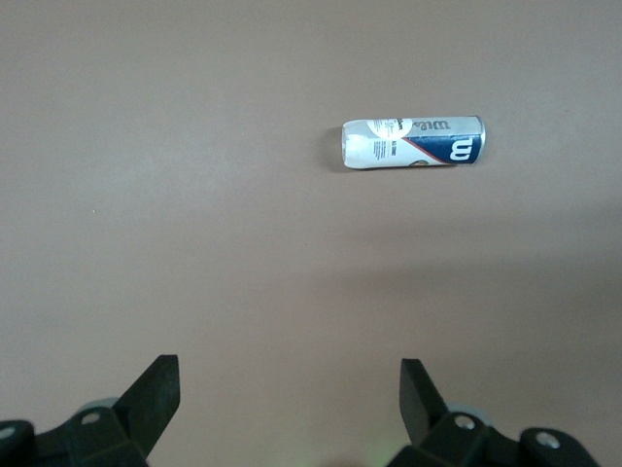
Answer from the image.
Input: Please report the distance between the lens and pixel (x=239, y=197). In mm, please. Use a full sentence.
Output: Pixel (x=239, y=197) has a depth from the camera of 645 millimeters.
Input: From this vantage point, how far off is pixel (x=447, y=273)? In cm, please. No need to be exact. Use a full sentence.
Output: Pixel (x=447, y=273) appears at a camera distance of 67 centimeters.
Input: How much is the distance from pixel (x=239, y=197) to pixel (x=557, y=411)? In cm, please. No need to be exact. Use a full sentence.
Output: The estimated distance from pixel (x=557, y=411) to pixel (x=239, y=197) is 71 centimeters.
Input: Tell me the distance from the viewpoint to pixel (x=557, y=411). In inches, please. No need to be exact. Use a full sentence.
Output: The estimated depth of pixel (x=557, y=411) from the camera is 28 inches.
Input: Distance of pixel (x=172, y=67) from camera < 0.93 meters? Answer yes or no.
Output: yes
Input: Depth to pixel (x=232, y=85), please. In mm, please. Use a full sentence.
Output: Looking through the camera, pixel (x=232, y=85) is about 622 millimeters away.
